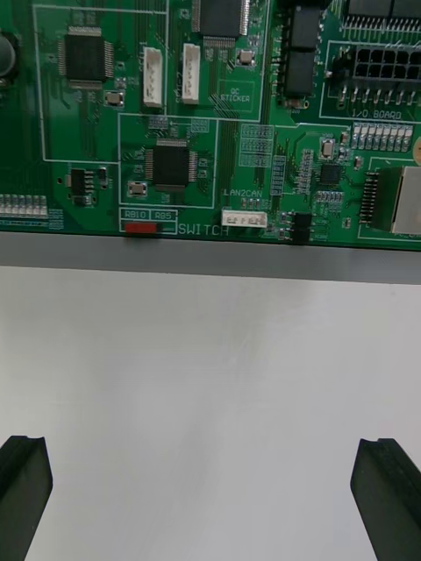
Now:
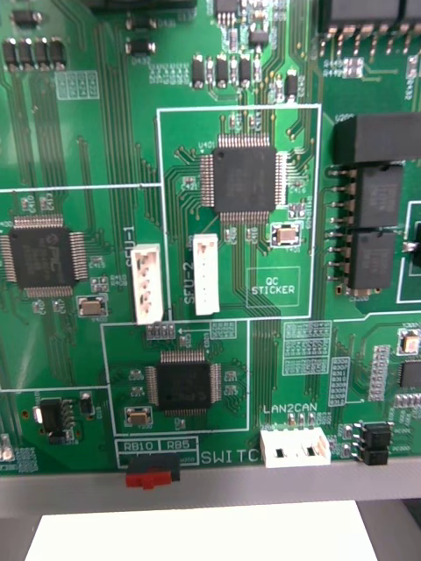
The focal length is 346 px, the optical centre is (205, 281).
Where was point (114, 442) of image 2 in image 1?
[118, 209]
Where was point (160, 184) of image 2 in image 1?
[166, 13]
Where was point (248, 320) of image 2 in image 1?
[217, 119]
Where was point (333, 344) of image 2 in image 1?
[275, 144]
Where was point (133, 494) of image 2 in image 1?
[128, 256]
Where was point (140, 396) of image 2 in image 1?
[140, 173]
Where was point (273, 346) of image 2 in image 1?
[233, 142]
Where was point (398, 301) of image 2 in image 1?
[320, 115]
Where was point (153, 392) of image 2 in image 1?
[150, 169]
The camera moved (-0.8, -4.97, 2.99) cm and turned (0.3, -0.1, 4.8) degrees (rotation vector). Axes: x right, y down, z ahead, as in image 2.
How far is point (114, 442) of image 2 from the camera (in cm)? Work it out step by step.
Match in image 1: (118, 209)
Lens distortion: small
With the camera's turn undone = (118, 209) rotated by (-0.3, 0.1, -4.8) degrees = (113, 218)
Parallax in y = 218 - 442 = -224 px
Pixels from centre = 218 - 281 = -63 px
Depth = (focal length × move down - pixels from centre × move ahead) / parallax = (346 × (-4.97) - (-63) × 2.99) / (-224) = (-1719.62 - (-188.37)) / (-224) = -1531.25 / (-224) = 6.8 cm
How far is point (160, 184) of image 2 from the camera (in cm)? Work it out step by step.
Match in image 1: (166, 13)
Lens distortion: too large to triangulate
Depth by eye ≈ 5.5 cm
